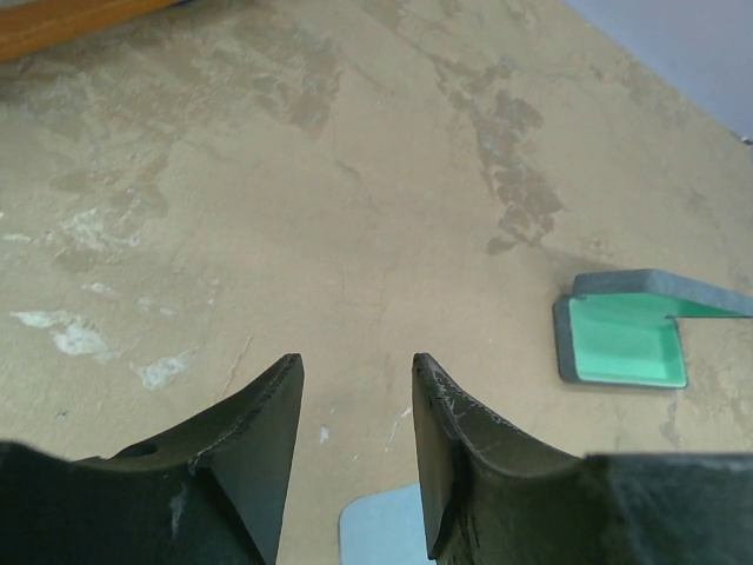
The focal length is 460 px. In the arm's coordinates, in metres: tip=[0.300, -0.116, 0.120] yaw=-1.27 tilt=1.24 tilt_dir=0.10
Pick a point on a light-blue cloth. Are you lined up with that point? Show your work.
Light-blue cloth: pixel (380, 524)
Where the gripper would land if it went straight down: (259, 396)
Offset right in the image ≈ 0.075 m
Offset up in the image ≈ -0.063 m
Image right, in the arm's axes = (cos(yaw), sin(yaw)) = (cos(-1.27), sin(-1.27)) = (0.296, -0.955)
Image up, in the arm's axes = (-sin(yaw), cos(yaw)) = (0.955, 0.296)
Move = offset right × image right + offset up × image up = 0.075 × (0.296, -0.955) + (-0.063) × (0.955, 0.296) = (-0.038, -0.090) m
New position = tip + move = (0.300, -0.116) + (-0.038, -0.090) = (0.262, -0.206) m
Length of the move = √((-0.038)² + (-0.090)²) = 0.098 m
Lined up (within 0.02 m)? 0.098 ≥ 0.02, so no
